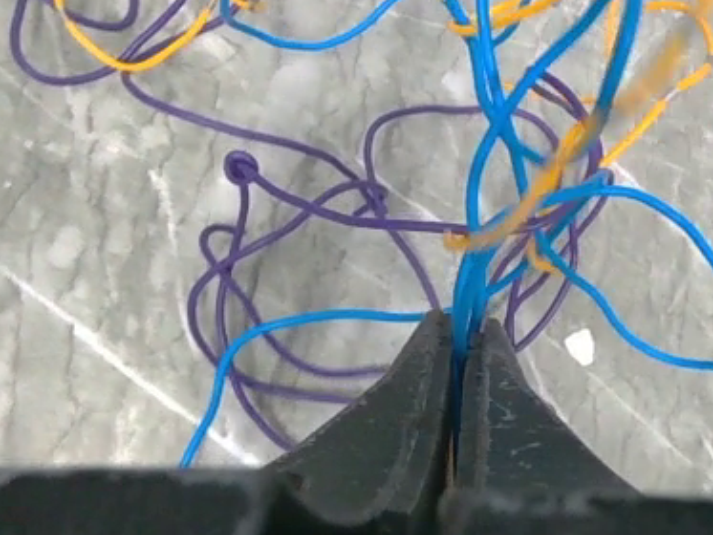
What's the distance from my viewpoint to the point at (21, 25)? Roughly is fine.
21 centimeters
need distance the point at (21, 25) to the point at (352, 121)
Roughly is fine.
8 centimeters
How far off is the point at (352, 121) from whoever took this picture? Roughly is fine.
22 centimeters
I need to know which of the point at (205, 299) and the point at (413, 396) is farther from the camera.
the point at (205, 299)
Quick one: depth of the point at (10, 360)? Roughly is fine.
20 centimeters
